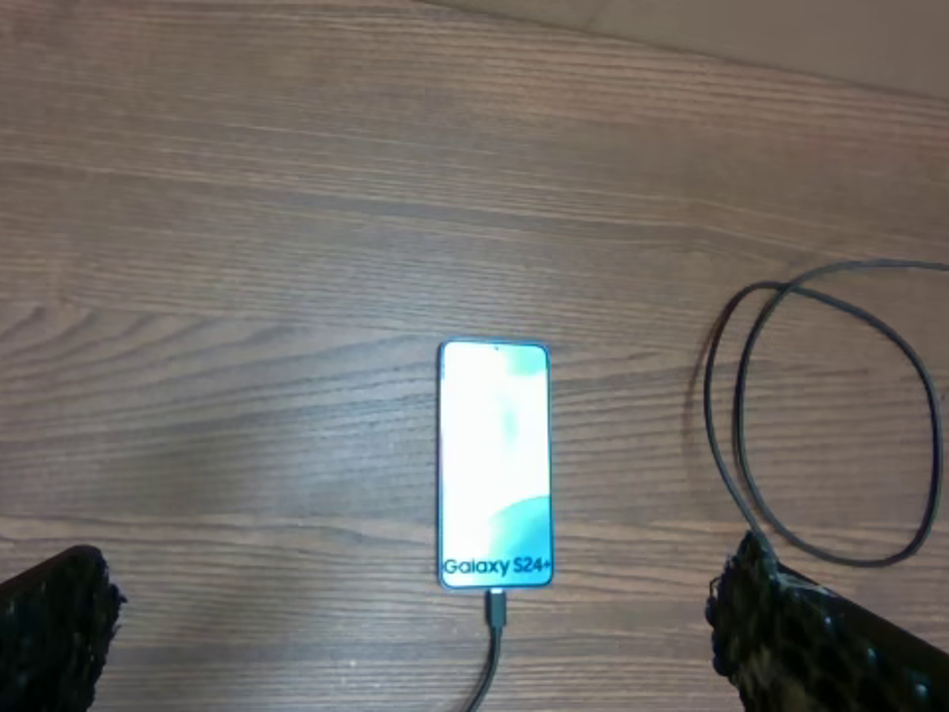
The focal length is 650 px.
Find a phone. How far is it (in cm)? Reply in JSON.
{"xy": [493, 372], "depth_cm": 42.5}
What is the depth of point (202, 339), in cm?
39.7
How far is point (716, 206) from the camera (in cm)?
50.2
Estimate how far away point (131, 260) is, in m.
0.396
